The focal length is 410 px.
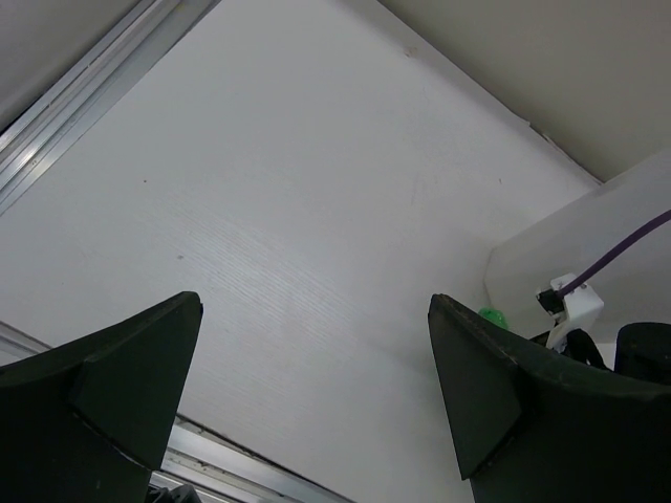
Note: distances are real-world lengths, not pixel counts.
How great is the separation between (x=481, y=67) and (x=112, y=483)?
32.09 inches

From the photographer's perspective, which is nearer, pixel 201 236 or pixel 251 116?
pixel 201 236

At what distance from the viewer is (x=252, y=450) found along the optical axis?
407 mm

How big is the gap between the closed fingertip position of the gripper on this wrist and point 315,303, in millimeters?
335

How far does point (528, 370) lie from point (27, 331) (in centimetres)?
41.8

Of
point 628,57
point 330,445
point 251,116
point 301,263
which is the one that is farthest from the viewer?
point 628,57

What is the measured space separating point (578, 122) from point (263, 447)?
765mm

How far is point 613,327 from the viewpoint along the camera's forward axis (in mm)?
440

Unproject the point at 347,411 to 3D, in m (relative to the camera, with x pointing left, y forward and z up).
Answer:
(-0.022, 0.459, -0.174)

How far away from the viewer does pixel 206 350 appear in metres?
0.417

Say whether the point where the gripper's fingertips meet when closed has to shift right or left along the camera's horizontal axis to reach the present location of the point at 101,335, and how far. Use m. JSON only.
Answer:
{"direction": "left", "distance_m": 0.050}

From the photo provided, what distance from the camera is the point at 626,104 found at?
2.261 feet

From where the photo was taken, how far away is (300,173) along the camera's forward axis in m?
0.527

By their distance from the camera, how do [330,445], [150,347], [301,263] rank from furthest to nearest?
[301,263]
[330,445]
[150,347]

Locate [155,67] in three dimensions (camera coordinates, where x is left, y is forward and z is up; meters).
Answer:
(0.206, 0.488, 0.225)

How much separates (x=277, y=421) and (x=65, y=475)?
0.372m

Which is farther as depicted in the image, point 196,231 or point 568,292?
point 196,231

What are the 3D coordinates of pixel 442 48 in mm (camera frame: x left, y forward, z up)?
(-206, 729, 369)

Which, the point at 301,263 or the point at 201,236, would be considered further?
the point at 301,263

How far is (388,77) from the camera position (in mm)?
645

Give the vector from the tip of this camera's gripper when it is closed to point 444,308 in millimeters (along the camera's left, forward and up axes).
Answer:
(-43, -18, 0)

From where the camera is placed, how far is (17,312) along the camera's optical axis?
1.188 ft

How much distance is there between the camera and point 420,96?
66.3 centimetres

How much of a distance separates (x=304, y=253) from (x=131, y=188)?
0.665 ft

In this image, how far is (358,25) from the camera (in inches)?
25.67

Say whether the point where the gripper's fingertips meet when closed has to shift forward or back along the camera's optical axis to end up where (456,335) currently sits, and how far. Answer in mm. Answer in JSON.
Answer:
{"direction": "back", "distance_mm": 31}

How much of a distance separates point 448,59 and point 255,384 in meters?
0.650
